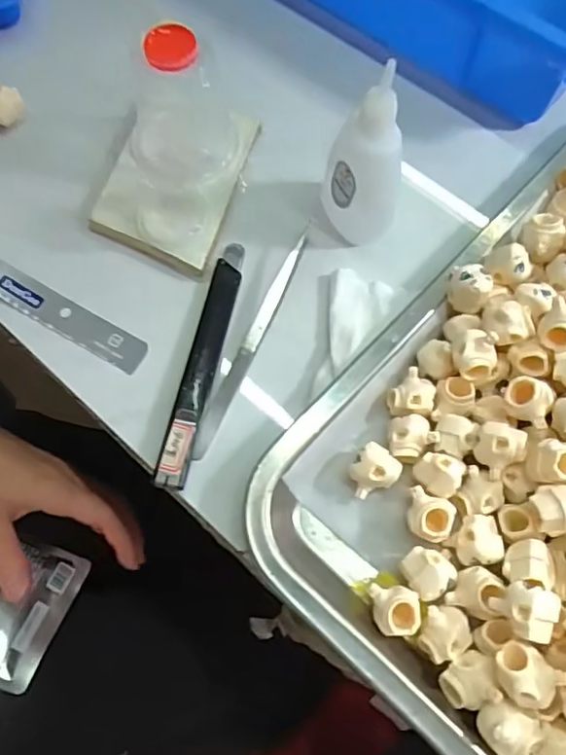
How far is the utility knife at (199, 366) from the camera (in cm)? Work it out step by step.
Edges: (237, 244), (166, 489)
Physical size parallel to the image plane ≈ 12.5 cm
Apparent size = √((237 − 166)² + (489 − 244)²) = 255 px
Focal length ≈ 580 px
Distance = focal length × physical size / apparent size = 580 × 12.5 / 255 = 28.4 cm
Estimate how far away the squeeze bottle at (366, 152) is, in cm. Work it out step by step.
Edges: (391, 58), (353, 246)
Physical size parallel to the image plane ≈ 9.3 cm
Apparent size = √((391 − 353)² + (246 − 58)²) = 192 px
Distance = focal length × physical size / apparent size = 580 × 9.3 / 192 = 28.1 cm
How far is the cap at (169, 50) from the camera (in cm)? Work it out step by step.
Edges: (141, 47), (198, 47)
Physical size parallel to the image plane ≈ 2.6 cm
Apparent size = 198 − 141 = 57 px
Distance = focal length × physical size / apparent size = 580 × 2.6 / 57 = 26.5 cm
